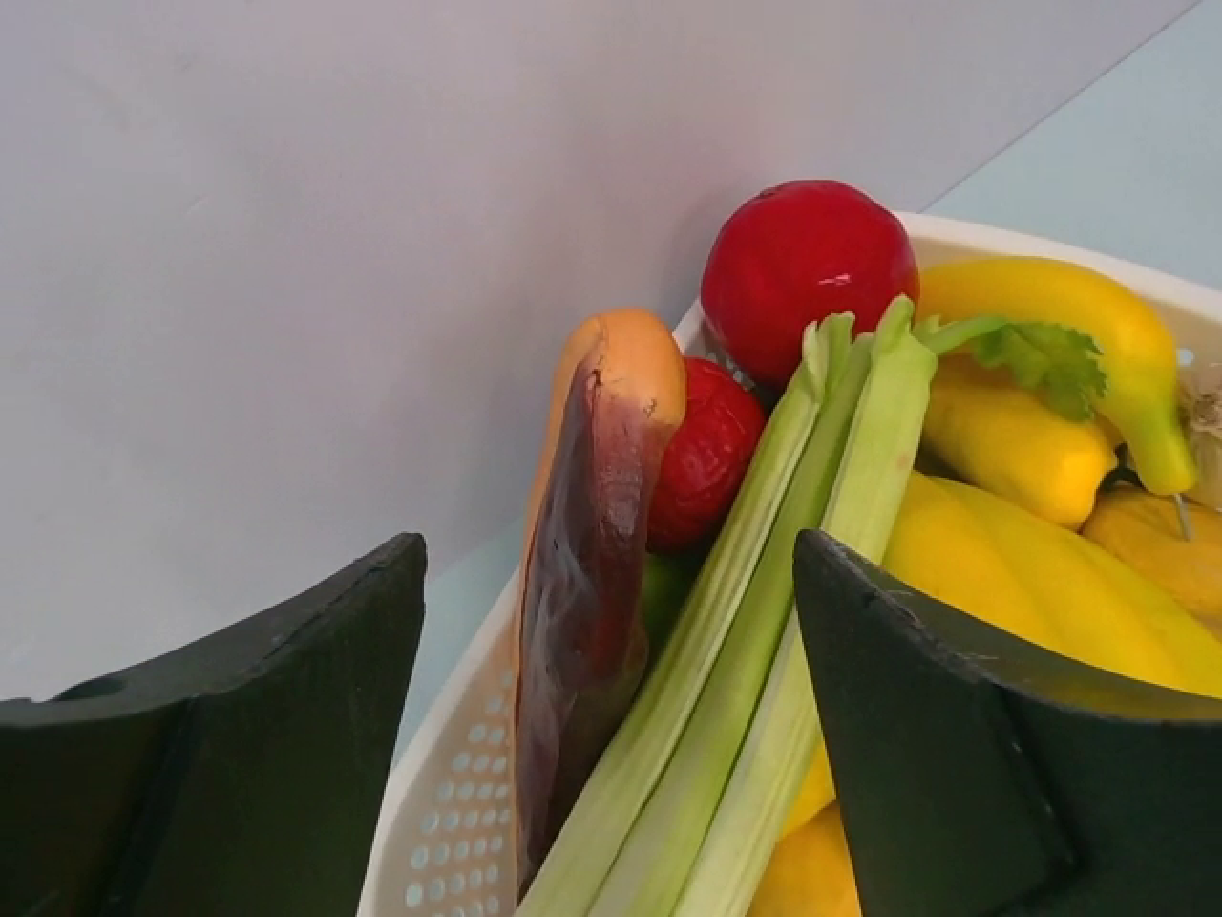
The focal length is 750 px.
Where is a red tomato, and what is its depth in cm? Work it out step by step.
Position in the image: (808, 253)
Endpoints: (713, 329), (890, 212)
Size in pixels = √((890 − 713)² + (329 − 212)²) = 212 px
Actual size ≈ 7.0 cm
Distance from the camera = focal length × actual size / size in pixels = 750 × 7.0 / 212 = 24.8 cm
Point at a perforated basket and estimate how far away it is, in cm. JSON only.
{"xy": [443, 854], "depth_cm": 27.6}
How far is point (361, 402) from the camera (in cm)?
26.4
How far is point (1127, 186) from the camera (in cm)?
36.3
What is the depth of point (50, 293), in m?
0.181
